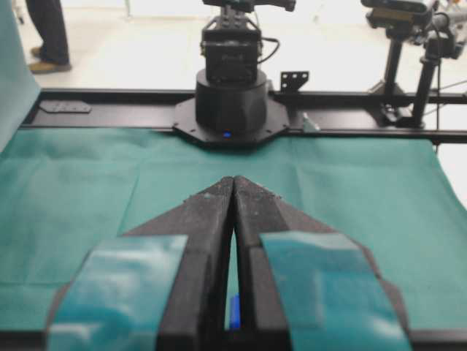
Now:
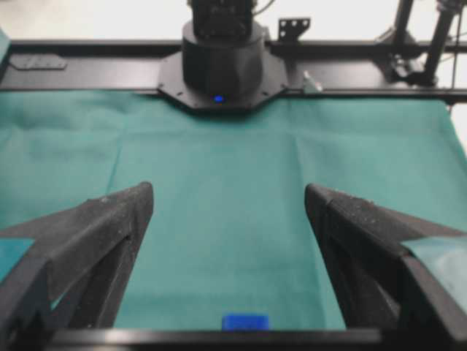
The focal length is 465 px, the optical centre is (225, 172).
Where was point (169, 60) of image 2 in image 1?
[183, 104]
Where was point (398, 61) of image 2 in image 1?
[389, 109]
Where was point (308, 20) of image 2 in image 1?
[307, 73]
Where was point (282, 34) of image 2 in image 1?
[284, 85]
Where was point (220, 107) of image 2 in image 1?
[228, 142]
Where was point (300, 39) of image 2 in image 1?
[300, 90]
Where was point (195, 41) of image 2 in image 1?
[207, 84]
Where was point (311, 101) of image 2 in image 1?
[310, 139]
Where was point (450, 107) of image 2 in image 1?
[436, 146]
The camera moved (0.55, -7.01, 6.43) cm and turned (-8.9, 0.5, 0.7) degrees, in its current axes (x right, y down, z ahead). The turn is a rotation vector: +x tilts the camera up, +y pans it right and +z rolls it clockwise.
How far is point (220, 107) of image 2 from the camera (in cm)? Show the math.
Match in image 1: (228, 142)
Lens distortion: small
Without the rotation = (228, 142) rotated by (8.9, -0.5, -0.7) degrees = (223, 68)
Shift in y = 68 - 107 = -39 px
Pixels from centre = 68 - 172 = -104 px
Depth = (focal length * move down - pixels from centre * move ahead) / shift = (465 * (-7.01) - (-104) * 6.43) / (-39) = (-3259.65 - (-668.72)) / (-39) = -2590.93 / (-39) = 66.4 cm
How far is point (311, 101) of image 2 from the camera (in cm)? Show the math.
Match in image 1: (310, 139)
Lens distortion: small
Without the rotation = (310, 139) rotated by (8.9, -0.5, -0.7) degrees = (307, 64)
Shift in y = 64 - 101 = -37 px
Pixels from centre = 64 - 172 = -108 px
Depth = (focal length * move down - pixels from centre * move ahead) / shift = (465 * (-7.01) - (-108) * 6.43) / (-37) = (-3259.65 - (-694.44)) / (-37) = -2565.21 / (-37) = 69.3 cm
